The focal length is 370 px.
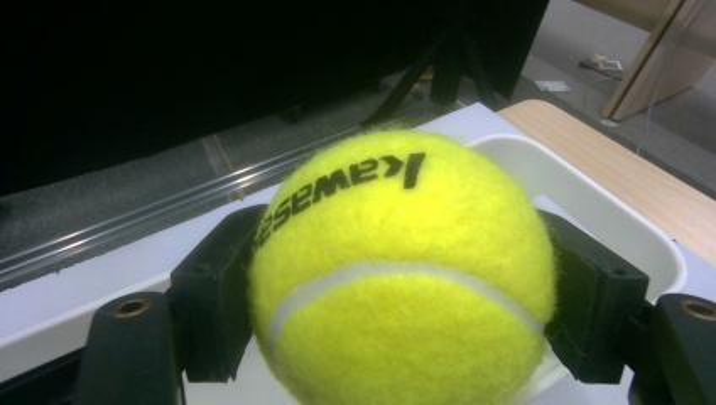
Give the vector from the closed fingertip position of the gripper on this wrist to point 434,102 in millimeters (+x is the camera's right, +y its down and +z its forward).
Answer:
(300, -406, 1353)

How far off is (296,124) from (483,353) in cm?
135.0

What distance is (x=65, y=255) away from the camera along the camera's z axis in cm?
97.9

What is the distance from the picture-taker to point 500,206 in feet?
0.20

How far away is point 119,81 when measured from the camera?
2.983 feet

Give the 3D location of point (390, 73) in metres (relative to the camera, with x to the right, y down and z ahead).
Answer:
(0.122, -0.470, 1.339)

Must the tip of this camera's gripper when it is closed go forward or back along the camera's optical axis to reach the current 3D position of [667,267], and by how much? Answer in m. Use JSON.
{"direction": "forward", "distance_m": 0.026}

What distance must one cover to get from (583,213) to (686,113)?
5.927 feet

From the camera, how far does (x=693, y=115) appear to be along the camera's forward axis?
57.10 inches

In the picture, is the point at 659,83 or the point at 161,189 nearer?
the point at 161,189

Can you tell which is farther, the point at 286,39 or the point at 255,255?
the point at 286,39

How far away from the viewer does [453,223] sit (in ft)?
0.18

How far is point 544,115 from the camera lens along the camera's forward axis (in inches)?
15.70

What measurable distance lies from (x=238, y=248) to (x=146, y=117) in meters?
1.12

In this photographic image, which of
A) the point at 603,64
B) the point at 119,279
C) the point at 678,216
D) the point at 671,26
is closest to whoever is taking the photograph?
the point at 119,279

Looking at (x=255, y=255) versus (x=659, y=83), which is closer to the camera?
(x=255, y=255)

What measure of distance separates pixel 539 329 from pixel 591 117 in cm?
168.2

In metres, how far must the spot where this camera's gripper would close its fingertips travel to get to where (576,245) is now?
0.05

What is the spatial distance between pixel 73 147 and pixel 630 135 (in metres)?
1.83

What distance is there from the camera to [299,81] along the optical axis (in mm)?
1185

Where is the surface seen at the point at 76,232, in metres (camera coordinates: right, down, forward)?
(-0.793, 0.085, 1.029)

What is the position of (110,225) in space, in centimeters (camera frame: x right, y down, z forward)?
(-70.9, 6.7, 104.7)

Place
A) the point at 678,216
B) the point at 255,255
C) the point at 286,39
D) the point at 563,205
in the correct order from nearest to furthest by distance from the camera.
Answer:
the point at 255,255 → the point at 563,205 → the point at 678,216 → the point at 286,39

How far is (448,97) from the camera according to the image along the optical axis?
143.9cm

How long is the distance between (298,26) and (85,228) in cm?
83.8

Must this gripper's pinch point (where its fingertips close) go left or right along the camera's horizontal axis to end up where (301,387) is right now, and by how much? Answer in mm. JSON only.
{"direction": "left", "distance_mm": 18}

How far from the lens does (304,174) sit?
0.216ft
